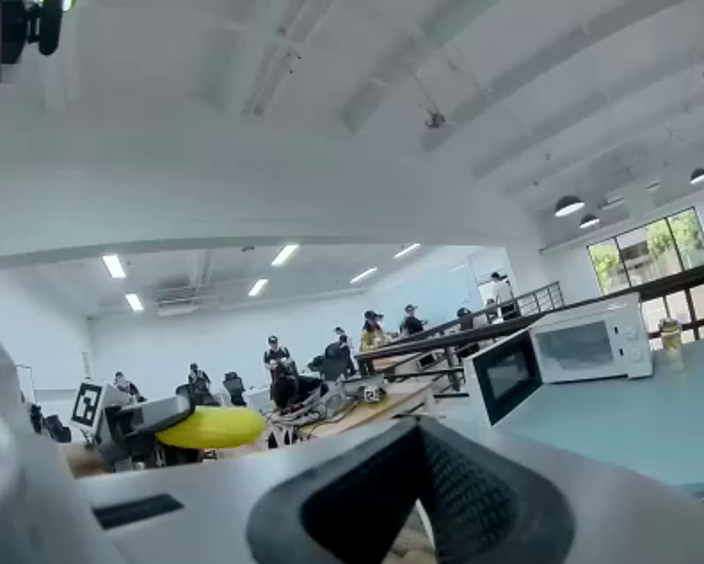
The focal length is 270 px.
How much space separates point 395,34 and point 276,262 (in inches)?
150.01

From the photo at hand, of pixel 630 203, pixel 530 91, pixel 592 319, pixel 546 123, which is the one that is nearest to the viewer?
pixel 592 319

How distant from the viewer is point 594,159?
385.4 centimetres

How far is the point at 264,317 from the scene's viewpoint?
641.6 cm

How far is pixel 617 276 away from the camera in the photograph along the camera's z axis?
4.21 m

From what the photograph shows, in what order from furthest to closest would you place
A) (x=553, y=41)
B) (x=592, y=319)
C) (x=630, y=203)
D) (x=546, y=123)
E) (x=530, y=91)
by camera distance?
(x=630, y=203)
(x=546, y=123)
(x=530, y=91)
(x=553, y=41)
(x=592, y=319)

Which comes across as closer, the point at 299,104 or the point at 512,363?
the point at 512,363

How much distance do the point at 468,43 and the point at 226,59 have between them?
7.601 feet

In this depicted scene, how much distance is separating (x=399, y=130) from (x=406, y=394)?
330.5 cm

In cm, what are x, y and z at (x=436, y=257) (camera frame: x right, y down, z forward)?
(178.9, -53.9, 553.4)

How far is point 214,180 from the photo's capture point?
217.2 cm

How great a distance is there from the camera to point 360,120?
9.290ft

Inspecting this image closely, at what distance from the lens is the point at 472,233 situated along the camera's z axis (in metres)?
4.10

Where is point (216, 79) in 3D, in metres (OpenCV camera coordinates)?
(-1.244, -1.668, 1.956)

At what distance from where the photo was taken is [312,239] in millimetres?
2586

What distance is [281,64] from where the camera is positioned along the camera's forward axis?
1.88 meters

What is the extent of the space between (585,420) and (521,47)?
3.66 metres

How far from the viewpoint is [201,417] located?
28.0 cm

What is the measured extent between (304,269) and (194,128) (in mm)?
4283

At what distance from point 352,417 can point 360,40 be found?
2964 millimetres

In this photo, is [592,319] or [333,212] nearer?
[592,319]

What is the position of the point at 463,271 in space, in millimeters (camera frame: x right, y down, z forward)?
(2254, -219, 5158)

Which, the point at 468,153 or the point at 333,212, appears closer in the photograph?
the point at 333,212
